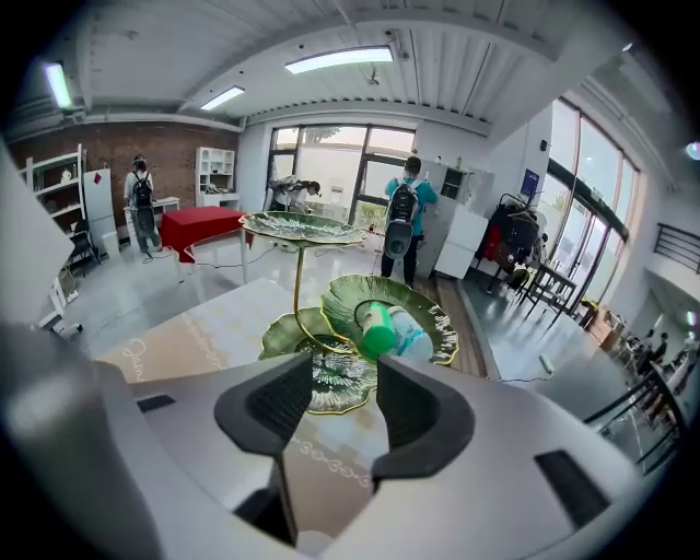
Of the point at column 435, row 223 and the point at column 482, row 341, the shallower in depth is the point at column 482, row 341.
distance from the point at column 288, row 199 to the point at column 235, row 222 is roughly 1.38 metres
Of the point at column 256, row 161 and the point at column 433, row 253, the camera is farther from the point at column 256, row 161.
